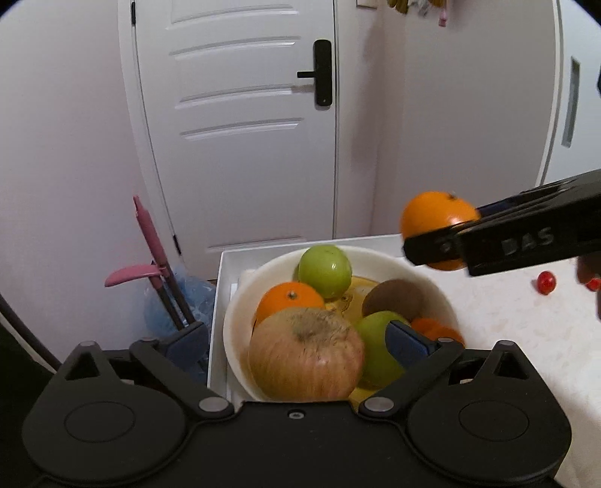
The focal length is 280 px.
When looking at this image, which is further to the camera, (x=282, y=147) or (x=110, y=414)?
(x=282, y=147)

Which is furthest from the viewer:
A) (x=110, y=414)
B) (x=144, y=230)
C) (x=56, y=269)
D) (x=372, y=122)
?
(x=372, y=122)

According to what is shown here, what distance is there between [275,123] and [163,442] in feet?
3.65

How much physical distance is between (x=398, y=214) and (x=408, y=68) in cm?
56.1

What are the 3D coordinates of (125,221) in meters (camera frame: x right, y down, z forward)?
(-0.620, -0.142, 0.869)

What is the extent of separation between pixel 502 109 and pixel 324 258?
0.54 m

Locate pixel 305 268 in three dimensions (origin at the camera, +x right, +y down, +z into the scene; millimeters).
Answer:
(7, 7, 260)

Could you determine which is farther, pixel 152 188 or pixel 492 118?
pixel 152 188

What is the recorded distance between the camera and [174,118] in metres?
0.91

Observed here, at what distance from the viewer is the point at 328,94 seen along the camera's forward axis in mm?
934

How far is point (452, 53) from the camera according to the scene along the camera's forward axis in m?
0.49

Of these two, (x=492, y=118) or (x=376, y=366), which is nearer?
(x=376, y=366)

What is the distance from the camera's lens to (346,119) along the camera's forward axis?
1018 millimetres

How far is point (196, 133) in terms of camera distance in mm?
967

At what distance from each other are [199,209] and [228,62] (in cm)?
63.5

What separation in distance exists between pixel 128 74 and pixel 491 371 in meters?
1.23

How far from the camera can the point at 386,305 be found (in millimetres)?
226

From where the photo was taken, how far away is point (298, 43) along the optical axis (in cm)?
80.9

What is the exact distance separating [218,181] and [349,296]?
0.98 metres

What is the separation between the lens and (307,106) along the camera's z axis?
96.9 centimetres

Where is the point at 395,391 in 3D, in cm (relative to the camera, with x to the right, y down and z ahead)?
(2.6, 3.5, 6.6)

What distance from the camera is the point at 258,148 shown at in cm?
105.0

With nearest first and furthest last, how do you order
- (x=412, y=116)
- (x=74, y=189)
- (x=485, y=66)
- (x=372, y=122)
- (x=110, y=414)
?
(x=110, y=414) < (x=485, y=66) < (x=74, y=189) < (x=412, y=116) < (x=372, y=122)
